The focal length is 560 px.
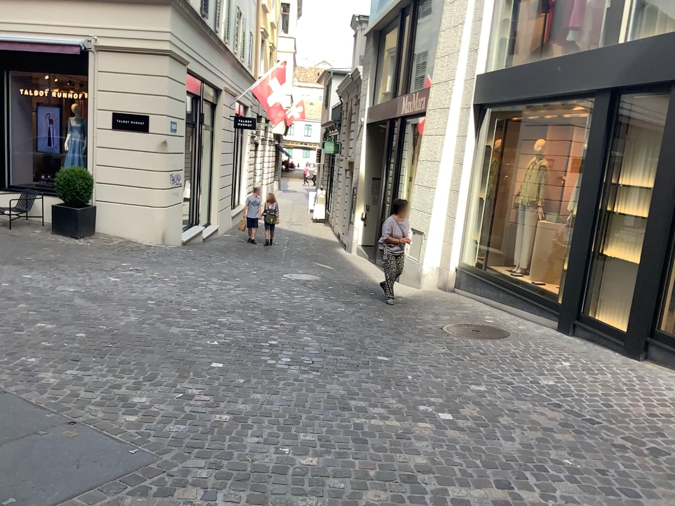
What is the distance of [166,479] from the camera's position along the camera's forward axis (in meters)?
2.57

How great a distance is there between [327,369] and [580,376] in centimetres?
220

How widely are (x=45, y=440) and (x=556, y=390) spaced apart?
3.57 m

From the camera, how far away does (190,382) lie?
3932 millimetres

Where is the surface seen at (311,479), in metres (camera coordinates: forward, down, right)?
(2.67, 1.08, -0.10)

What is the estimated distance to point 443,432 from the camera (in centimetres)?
339

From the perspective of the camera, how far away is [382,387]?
4.17 m

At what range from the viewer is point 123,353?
445cm

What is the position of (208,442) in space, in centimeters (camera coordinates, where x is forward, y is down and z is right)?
(300, 102, -66)

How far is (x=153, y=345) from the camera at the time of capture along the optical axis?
472 cm

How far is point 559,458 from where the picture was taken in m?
3.12

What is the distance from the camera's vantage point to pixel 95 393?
3594 millimetres

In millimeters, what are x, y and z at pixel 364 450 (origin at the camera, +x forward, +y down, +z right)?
(3043, 1075, 173)

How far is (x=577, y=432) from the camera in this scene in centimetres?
354
